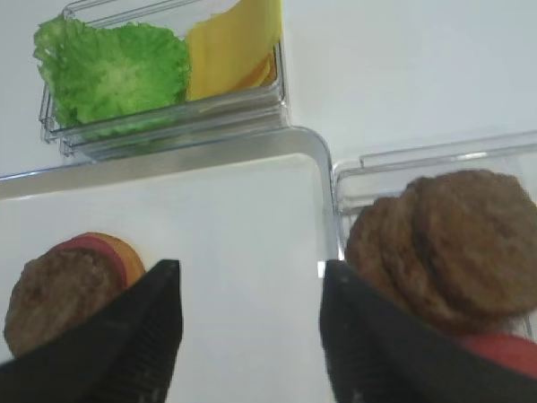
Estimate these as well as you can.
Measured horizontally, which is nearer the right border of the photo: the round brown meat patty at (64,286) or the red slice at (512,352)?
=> the red slice
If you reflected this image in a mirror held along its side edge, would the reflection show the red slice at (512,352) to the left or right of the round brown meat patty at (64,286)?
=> left
